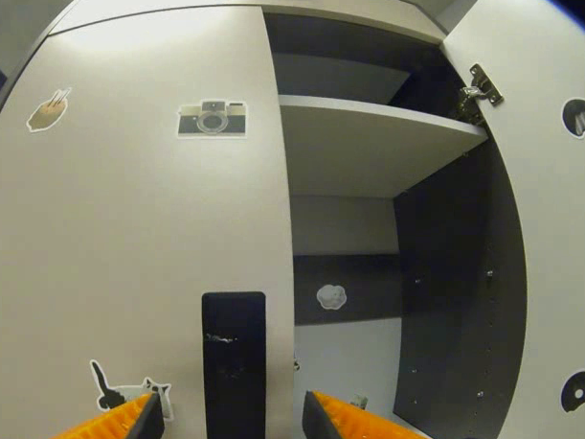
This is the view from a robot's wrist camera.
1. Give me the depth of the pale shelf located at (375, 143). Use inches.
13 in
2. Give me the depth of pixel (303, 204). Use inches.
19 in
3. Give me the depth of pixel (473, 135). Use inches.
11 in
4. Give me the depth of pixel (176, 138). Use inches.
7 in
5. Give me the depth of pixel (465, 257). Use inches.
13 in
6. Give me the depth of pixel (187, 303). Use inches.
6 in
